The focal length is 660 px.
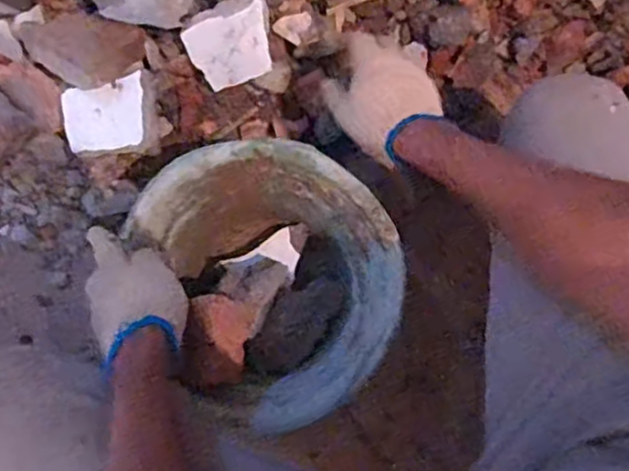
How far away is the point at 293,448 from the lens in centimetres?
73.5

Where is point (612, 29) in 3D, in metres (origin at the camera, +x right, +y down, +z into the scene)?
(0.354, -0.245, 0.788)

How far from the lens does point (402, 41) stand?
82.0 cm

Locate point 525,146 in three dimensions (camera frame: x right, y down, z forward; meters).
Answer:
(0.185, -0.078, 0.582)

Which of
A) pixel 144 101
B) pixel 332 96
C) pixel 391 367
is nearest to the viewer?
pixel 332 96

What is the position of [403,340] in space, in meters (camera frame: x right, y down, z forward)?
(0.106, 0.125, 0.786)

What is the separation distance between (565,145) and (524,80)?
29.4cm

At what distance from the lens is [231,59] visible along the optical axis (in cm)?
72.3

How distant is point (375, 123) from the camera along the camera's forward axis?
1.921 feet

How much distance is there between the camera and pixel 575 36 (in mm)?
804

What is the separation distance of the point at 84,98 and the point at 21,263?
21.1cm

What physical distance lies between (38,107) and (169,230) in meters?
0.230

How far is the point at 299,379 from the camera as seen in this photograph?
2.072ft

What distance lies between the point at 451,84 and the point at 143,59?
0.362m

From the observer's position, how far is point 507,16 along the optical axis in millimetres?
818

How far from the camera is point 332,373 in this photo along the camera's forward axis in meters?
0.622

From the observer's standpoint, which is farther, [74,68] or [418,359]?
[418,359]

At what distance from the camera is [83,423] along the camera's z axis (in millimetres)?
452

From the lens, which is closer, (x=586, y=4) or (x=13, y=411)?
(x=13, y=411)

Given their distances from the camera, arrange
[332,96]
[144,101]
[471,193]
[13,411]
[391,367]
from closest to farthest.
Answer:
[13,411] < [471,193] < [332,96] < [144,101] < [391,367]

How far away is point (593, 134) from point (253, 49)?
36.0cm

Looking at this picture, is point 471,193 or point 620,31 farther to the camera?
point 620,31

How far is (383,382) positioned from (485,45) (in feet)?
1.411
